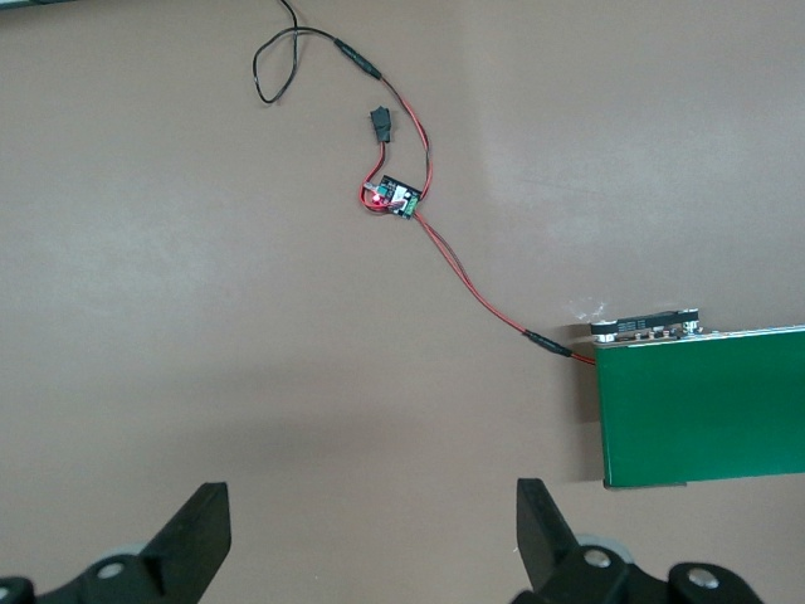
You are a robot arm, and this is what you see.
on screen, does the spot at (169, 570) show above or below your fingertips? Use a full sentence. The spot at (169, 570) appears below the fingertips in the picture.
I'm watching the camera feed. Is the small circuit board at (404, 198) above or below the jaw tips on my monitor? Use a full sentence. The small circuit board at (404, 198) appears above the jaw tips in the photo.
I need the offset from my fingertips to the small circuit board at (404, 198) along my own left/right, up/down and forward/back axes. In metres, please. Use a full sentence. In the tool frame, the small circuit board at (404, 198) is offset from the fingertips by 0.007 m right, 0.152 m up and 0.411 m forward.
